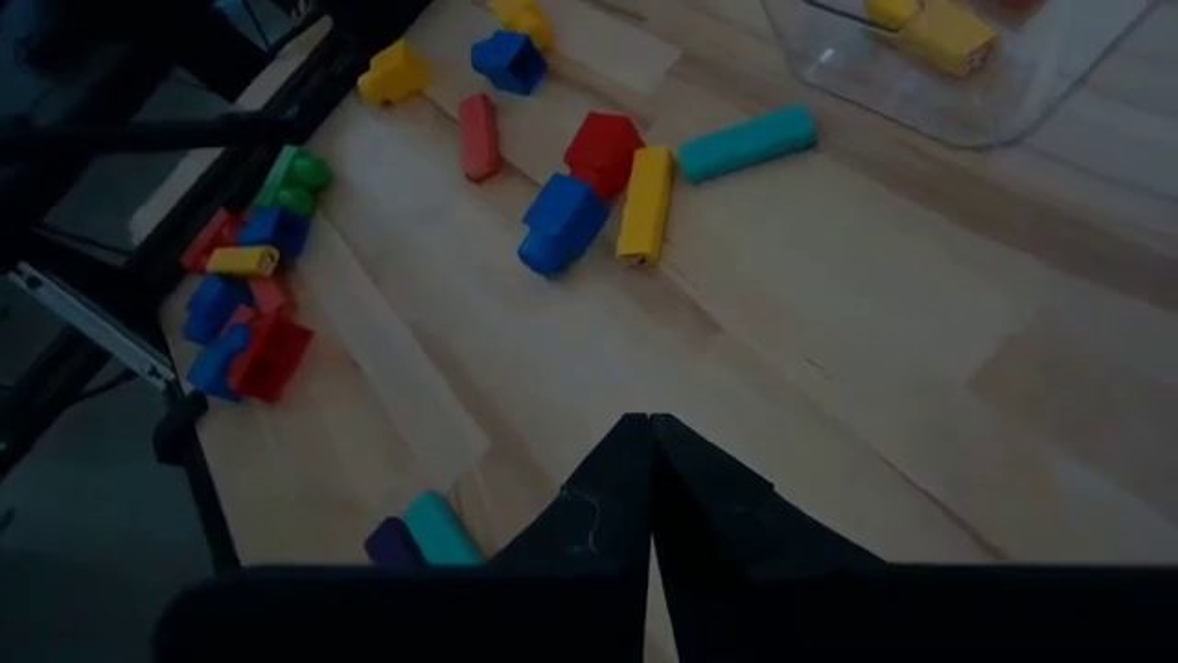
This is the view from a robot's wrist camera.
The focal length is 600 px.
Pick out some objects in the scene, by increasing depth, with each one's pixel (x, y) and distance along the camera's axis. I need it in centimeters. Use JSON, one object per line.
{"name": "clear plastic container", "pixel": [1044, 50], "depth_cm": 30.1}
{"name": "yellow block", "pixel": [948, 35], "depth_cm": 30.9}
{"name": "blue plastic block", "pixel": [437, 531], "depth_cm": 33.4}
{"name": "blue plastic block", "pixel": [788, 129], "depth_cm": 33.4}
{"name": "yellow block", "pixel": [646, 207], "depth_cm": 35.4}
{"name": "blue plastic block", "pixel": [567, 214], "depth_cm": 35.9}
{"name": "red block", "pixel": [600, 153], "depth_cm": 36.6}
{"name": "red block", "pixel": [481, 157], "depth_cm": 43.9}
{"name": "blue plastic block", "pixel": [508, 59], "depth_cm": 44.1}
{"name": "red block", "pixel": [278, 343], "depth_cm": 45.3}
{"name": "blue plastic block", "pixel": [208, 372], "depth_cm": 45.7}
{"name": "red block", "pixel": [269, 293], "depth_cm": 48.7}
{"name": "yellow block", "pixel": [262, 262], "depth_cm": 49.1}
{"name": "blue plastic block", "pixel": [216, 299], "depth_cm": 49.4}
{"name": "blue plastic block", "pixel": [286, 231], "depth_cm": 50.9}
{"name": "yellow block", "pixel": [396, 72], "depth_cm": 51.8}
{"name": "green block", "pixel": [297, 177], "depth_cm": 52.2}
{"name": "red block", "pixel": [221, 232], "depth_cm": 53.6}

